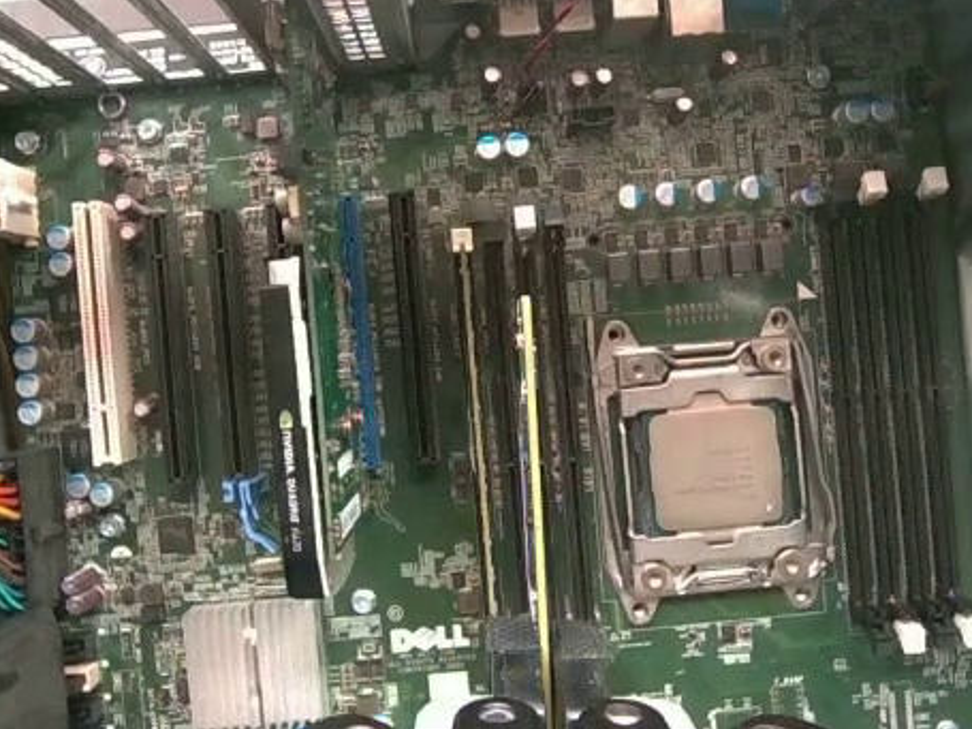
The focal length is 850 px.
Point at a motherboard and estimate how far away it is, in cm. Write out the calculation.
Position in the image: (629, 289)
Opposite edges: (60, 451), (961, 384)
Size in the image = sqrt((961 - 60)^2 + (451 - 384)^2) = 903 px
Real size ≈ 30.5 cm
Distance from the camera = focal length * real size / size in the image = 850 * 30.5 / 903 = 28.7 cm
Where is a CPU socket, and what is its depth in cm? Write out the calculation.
Position in the image: (714, 490)
Opposite edges: (699, 344), (724, 591)
Size in the image = sqrt((724 - 699)^2 + (591 - 344)^2) = 248 px
Real size ≈ 8.3 cm
Distance from the camera = focal length * real size / size in the image = 850 * 8.3 / 248 = 28.4 cm
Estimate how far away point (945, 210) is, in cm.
28.9
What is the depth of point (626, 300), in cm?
28.7
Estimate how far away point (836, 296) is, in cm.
28.7
